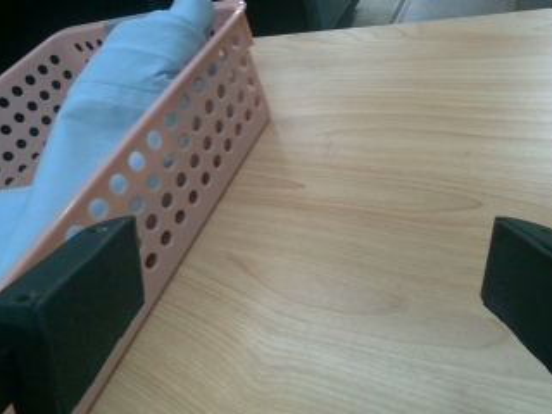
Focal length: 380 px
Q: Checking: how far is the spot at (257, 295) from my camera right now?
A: 19.4 cm or so.
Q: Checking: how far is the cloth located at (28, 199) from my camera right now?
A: 17.1 cm or so.
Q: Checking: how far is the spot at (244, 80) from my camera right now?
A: 24.7 cm or so.
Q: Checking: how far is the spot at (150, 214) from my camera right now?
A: 19.8 cm or so.
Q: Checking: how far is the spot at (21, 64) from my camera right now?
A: 31.0 cm or so.
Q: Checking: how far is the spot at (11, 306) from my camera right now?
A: 5.7 cm or so.
